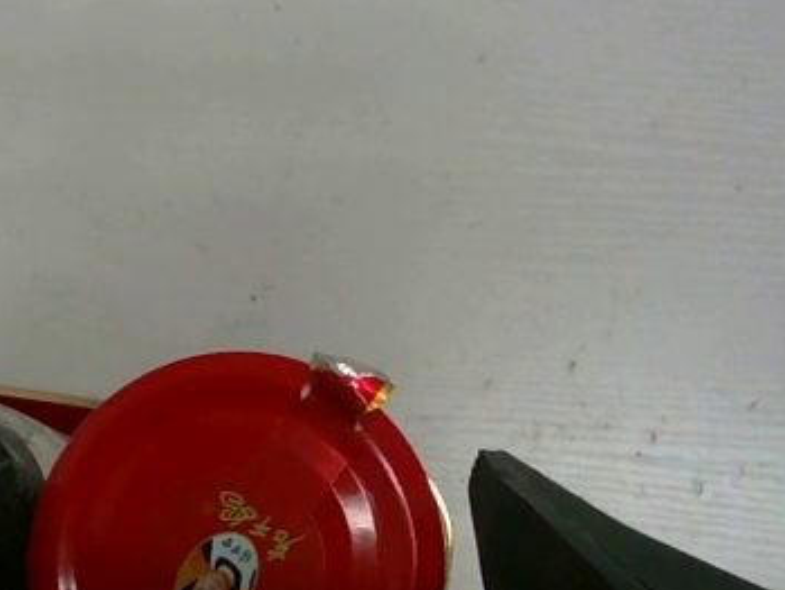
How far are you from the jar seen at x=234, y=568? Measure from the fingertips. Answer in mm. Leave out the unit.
20
